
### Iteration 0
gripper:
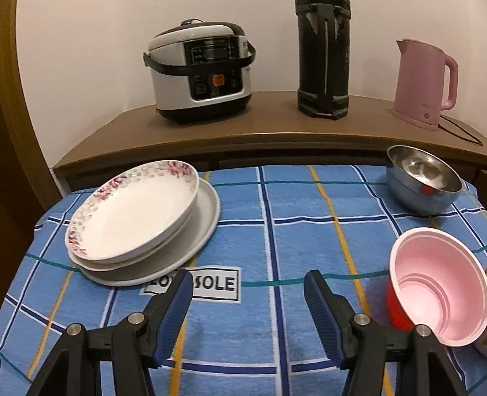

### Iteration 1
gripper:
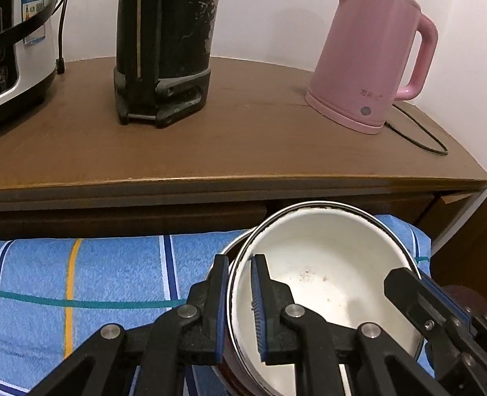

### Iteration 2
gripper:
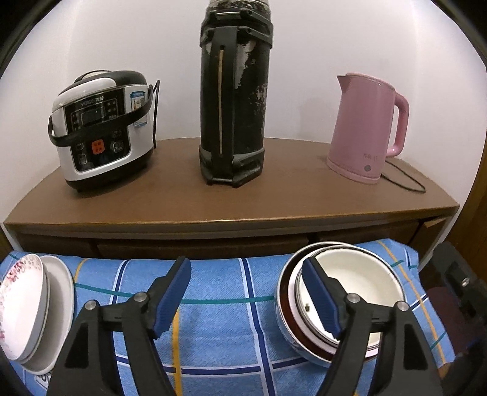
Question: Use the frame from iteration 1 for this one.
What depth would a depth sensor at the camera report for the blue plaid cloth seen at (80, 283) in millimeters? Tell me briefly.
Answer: Its depth is about 151 mm.

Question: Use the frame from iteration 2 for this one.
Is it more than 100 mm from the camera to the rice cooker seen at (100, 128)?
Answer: Yes.

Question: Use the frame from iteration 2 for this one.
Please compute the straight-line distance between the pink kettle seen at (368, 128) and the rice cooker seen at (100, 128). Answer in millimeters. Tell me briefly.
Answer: Best guess: 479 mm.

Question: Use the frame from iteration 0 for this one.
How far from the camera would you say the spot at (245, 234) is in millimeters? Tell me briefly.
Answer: Looks like 241 mm.

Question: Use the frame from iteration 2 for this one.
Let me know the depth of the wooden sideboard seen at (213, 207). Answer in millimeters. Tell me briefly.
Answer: The camera is 243 mm from the wooden sideboard seen at (213, 207).

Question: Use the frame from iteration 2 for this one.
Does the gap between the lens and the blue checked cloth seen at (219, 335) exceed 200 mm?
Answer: No.

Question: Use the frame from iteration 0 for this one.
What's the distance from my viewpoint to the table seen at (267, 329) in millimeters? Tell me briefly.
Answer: Maybe 157 mm.

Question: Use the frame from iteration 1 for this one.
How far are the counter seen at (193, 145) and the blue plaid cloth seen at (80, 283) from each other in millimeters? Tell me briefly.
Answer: Looks like 156 mm.

